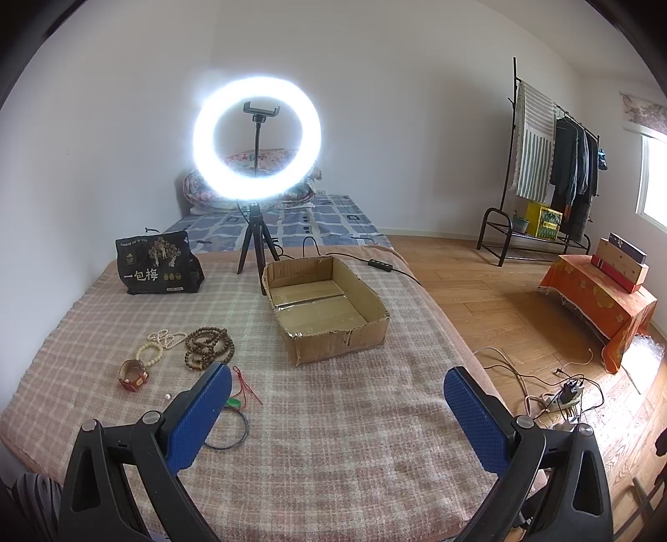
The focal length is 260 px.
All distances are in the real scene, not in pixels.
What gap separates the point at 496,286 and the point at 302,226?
117.7 cm

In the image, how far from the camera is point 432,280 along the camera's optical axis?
4.457 ft

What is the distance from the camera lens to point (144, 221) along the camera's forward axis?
845 mm

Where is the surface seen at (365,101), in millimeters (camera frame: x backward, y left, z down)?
(-1429, -212, -1317)

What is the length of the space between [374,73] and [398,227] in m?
1.229

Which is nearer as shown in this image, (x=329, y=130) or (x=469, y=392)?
(x=469, y=392)

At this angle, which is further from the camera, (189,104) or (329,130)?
(329,130)

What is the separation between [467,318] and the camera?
1065 millimetres

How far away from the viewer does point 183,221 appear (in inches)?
44.94

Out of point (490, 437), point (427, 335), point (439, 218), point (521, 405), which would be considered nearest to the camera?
point (490, 437)

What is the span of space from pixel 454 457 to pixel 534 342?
3.299ft

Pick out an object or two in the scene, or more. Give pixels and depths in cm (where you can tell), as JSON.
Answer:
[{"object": "watch", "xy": [133, 375], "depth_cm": 31.8}, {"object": "red-corded green pendant", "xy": [233, 402]}, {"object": "black ring", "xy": [227, 430]}, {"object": "tripod", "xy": [257, 167]}]

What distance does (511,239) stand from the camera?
1925 mm

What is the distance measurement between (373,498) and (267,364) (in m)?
0.254

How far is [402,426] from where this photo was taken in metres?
0.296

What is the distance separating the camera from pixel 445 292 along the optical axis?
1256 millimetres

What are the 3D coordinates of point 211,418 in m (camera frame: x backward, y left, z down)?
(-0.083, 0.048, 0.050)

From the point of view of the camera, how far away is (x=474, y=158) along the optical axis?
5.550 ft
